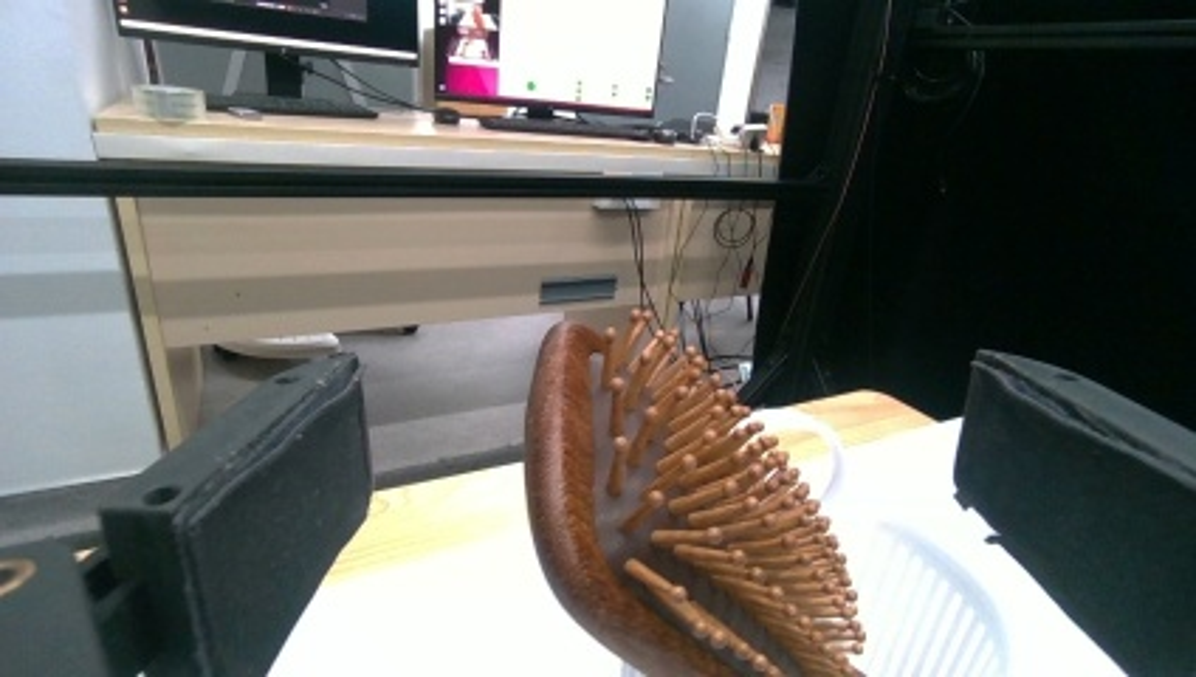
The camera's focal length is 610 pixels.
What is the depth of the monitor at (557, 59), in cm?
162.5
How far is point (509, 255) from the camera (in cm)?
140.7
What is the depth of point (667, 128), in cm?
166.8
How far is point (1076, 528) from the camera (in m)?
0.074
